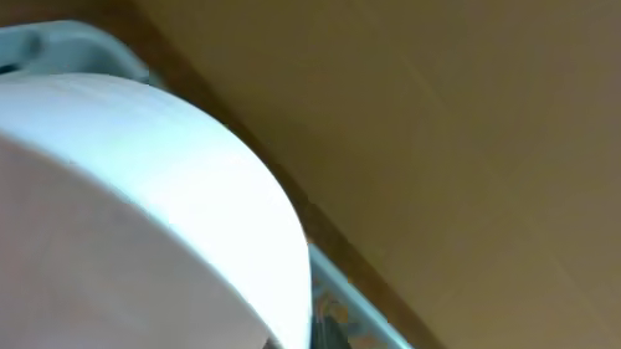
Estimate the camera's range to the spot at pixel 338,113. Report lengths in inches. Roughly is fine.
approx. 17 inches
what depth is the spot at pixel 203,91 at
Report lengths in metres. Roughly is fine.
approx. 0.43 metres
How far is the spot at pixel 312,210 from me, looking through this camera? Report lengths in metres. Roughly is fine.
approx. 0.47 metres
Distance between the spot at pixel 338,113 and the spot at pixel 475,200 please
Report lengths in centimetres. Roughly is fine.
approx. 17 centimetres
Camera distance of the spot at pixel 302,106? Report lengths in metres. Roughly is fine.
approx. 0.43 metres
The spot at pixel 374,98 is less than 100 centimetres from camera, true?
yes
